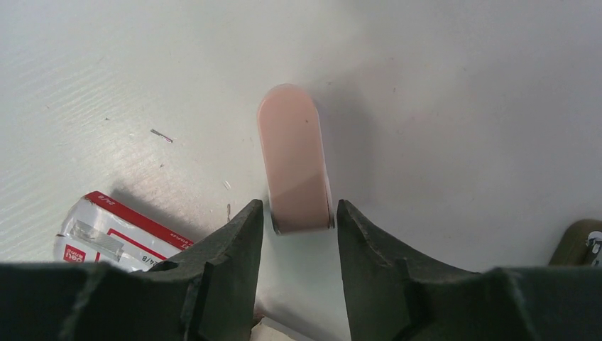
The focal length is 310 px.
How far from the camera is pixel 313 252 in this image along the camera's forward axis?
0.16 meters

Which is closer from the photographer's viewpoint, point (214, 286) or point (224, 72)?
point (214, 286)

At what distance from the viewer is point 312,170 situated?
0.407 ft

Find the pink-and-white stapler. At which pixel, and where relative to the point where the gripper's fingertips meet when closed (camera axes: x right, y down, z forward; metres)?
(294, 153), offset (-0.002, -0.024, -0.027)

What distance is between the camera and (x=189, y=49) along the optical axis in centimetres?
15.5

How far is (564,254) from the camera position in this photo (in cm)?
14.8

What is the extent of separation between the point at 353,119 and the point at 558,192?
0.361 feet

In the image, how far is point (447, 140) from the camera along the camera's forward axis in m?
0.15

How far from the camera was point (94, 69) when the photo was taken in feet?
0.51

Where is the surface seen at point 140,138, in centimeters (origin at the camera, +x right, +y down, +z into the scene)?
(-8.4, -1.7, 15.6)

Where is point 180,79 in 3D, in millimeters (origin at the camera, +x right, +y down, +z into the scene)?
(-63, -47, 156)

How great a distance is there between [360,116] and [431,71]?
0.04 meters

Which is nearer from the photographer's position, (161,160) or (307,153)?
(307,153)

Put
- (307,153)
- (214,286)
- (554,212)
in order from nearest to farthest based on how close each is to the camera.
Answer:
(214,286) → (307,153) → (554,212)

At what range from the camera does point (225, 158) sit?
0.16 meters

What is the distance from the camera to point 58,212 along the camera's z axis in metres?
0.16

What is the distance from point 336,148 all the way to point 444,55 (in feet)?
0.23

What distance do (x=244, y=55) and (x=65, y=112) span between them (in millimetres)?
98
